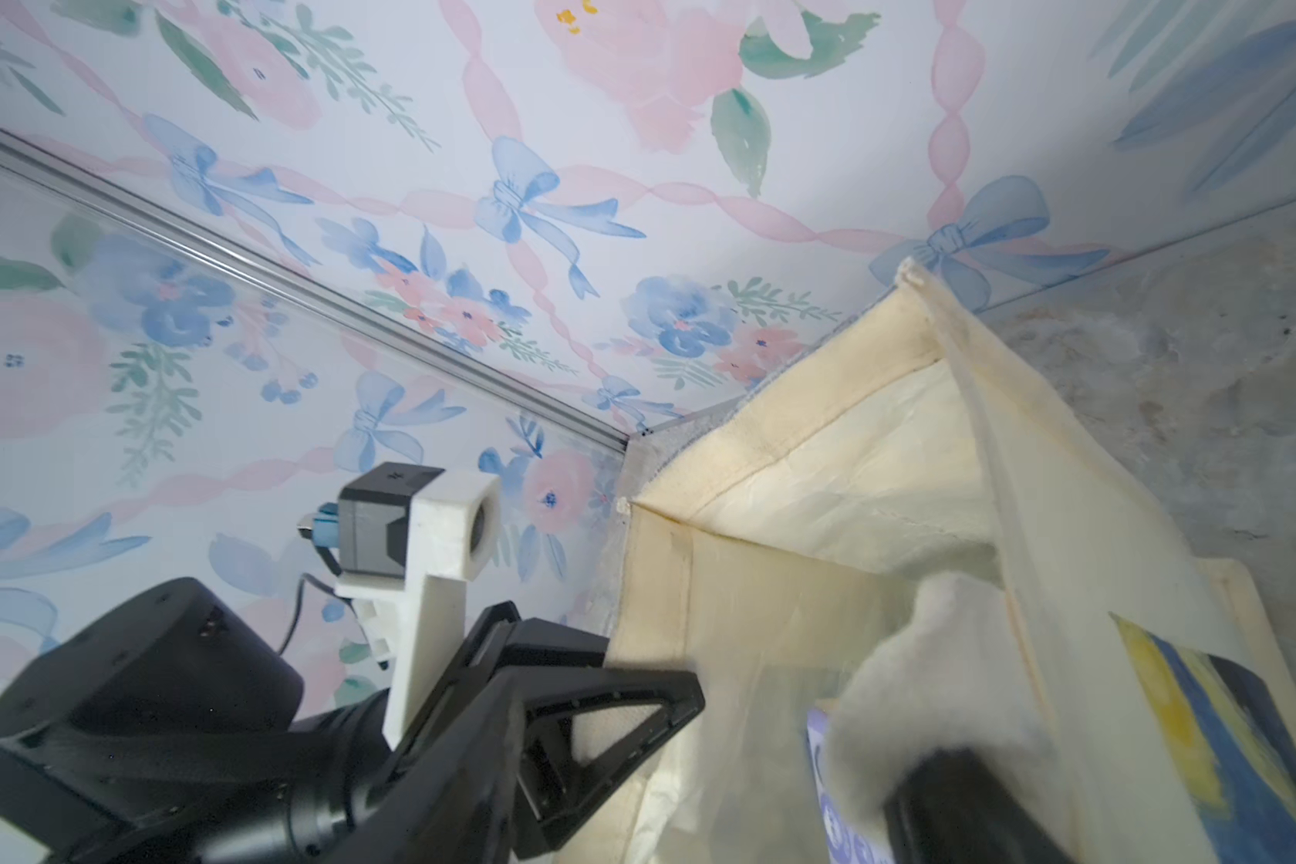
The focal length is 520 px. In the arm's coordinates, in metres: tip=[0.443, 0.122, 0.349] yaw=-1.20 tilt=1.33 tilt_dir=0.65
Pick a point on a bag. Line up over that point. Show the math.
Bag: at (907, 460)
Going straight down, the gripper lands at: (1212, 843)
Gap right in the picture ≈ 0.013 m, after correcting for the viewing angle (in raw pixels, the point is left of the landing spot)
Gap up in the picture ≈ 0.086 m
Picture right, in the arm's axes = (cos(yaw), sin(yaw)) = (cos(-1.20), sin(-1.20)) = (0.362, -0.932)
Picture up, in the arm's axes = (-sin(yaw), cos(yaw)) = (0.932, 0.362)
Move = gap right * picture right + gap up * picture up = 0.013 * (0.362, -0.932) + 0.086 * (0.932, 0.362) = (0.085, 0.019) m
New position = tip + move = (0.443, 0.122) + (0.085, 0.019) = (0.528, 0.141) m
Distance to move = sqrt(0.085^2 + 0.019^2) = 0.087 m
Lined up before moving (within 0.02 m)? 0.087 >= 0.02, so no
